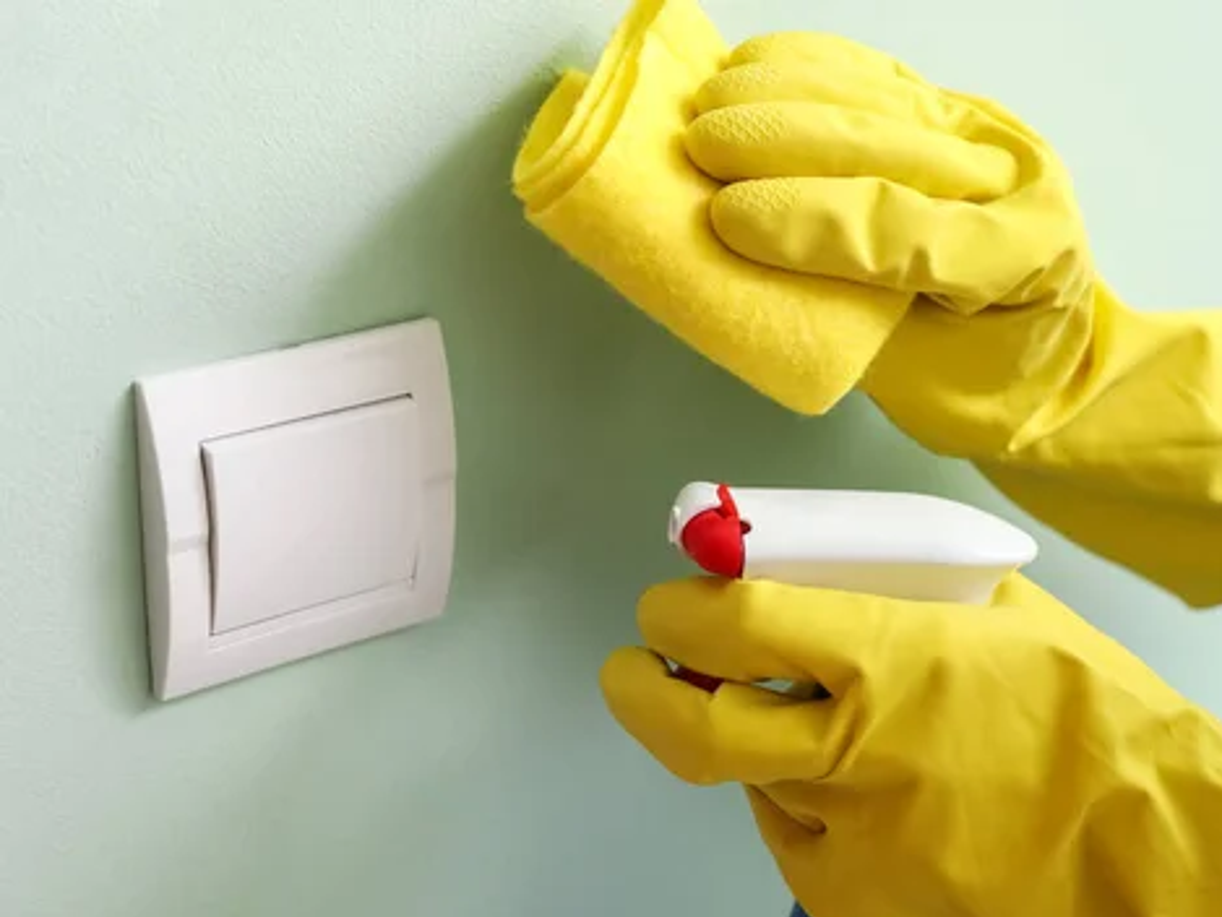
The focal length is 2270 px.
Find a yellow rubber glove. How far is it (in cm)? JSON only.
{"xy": [1035, 321], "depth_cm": 59.2}
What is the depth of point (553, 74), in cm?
56.7
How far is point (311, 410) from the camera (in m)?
0.54
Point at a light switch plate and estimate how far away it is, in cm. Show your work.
Pixel: (295, 501)
Endpoints: (152, 683), (439, 326)
Size in pixels = sqrt((439 - 152)^2 + (683 - 326)^2) = 458 px
True size: about 11.0 cm
Depth = focal length * true size / size in pixels = 2270 * 11.0 / 458 = 54.5 cm
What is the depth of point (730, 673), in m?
0.57
